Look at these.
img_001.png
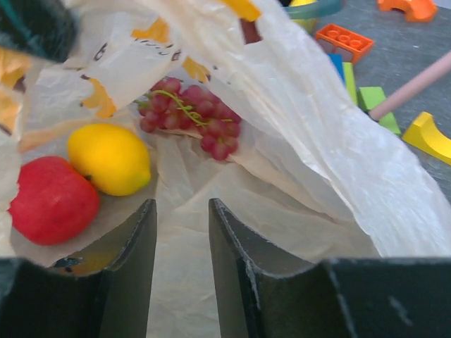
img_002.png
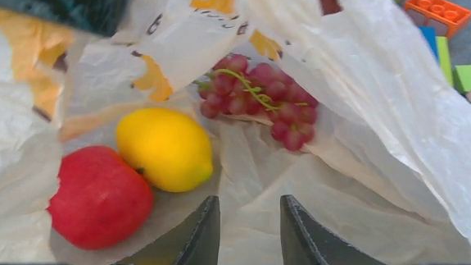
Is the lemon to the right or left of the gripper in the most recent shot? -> Left
